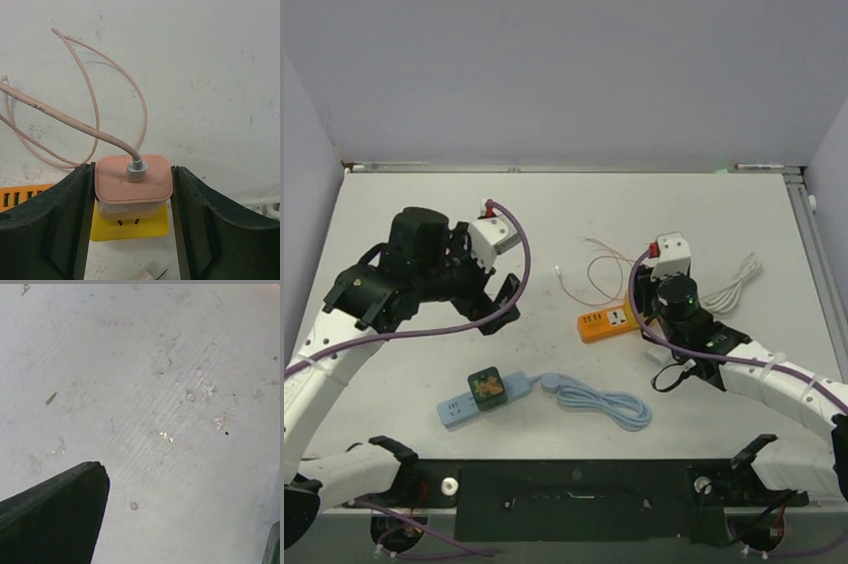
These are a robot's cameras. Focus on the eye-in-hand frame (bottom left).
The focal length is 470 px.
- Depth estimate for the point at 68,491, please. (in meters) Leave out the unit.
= 0.129
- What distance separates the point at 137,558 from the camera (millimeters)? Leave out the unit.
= 396
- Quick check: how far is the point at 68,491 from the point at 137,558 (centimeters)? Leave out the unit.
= 28.3
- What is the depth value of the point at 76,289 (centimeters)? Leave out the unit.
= 41.1
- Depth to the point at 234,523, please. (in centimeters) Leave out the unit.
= 38.0
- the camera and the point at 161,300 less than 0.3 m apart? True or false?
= False
